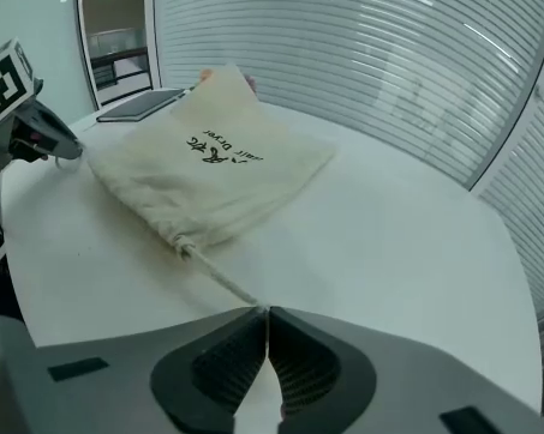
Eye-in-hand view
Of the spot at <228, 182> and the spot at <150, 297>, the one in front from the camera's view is the spot at <150, 297>.
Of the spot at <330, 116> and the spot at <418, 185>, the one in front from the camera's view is the spot at <418, 185>.
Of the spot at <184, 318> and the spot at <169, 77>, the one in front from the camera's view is the spot at <184, 318>.
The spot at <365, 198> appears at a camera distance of 22.8 centimeters.
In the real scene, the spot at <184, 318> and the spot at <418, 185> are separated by 39.9 centimeters, point to point.
